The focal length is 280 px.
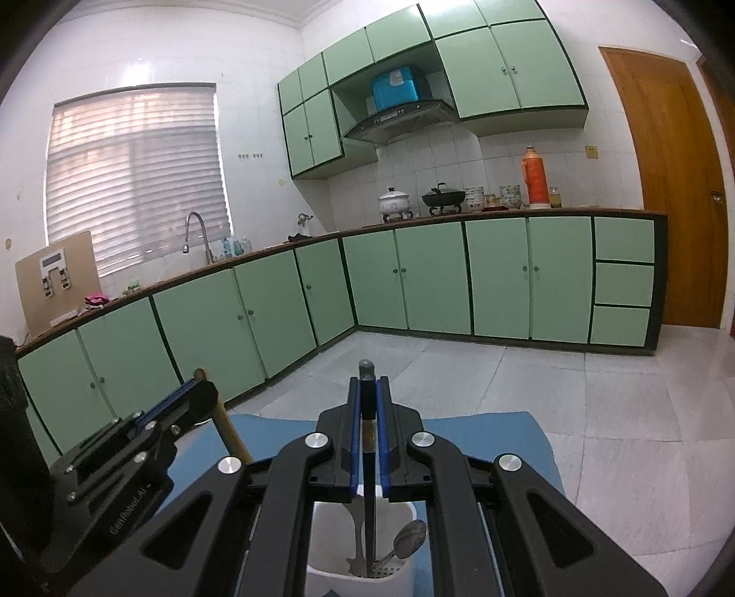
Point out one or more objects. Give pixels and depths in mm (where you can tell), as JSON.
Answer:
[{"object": "holder", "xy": [322, 528], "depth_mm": 158}, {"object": "dark-handled utensil", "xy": [368, 459]}]

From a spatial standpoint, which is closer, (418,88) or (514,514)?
(514,514)

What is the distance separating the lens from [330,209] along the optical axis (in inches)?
104.71

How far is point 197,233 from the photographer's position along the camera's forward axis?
1.644 metres

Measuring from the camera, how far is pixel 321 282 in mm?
1934

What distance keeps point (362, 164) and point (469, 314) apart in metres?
1.599

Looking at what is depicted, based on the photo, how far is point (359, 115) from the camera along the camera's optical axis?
77.57 inches

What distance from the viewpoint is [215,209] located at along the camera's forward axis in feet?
5.780

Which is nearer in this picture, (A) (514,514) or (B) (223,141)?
(A) (514,514)

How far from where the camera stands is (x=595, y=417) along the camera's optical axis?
0.818 metres

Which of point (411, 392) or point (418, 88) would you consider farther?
point (418, 88)

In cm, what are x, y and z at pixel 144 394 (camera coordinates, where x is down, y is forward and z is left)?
(39.7, 102.6, 109.9)

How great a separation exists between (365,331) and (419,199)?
3.759ft

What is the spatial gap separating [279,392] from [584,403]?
158.2 cm

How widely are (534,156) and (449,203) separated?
2.187 ft

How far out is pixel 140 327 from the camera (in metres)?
1.018

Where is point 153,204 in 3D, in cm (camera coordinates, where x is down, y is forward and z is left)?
(-72.5, 137.8, 142.8)

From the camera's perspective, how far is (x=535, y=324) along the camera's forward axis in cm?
139.0
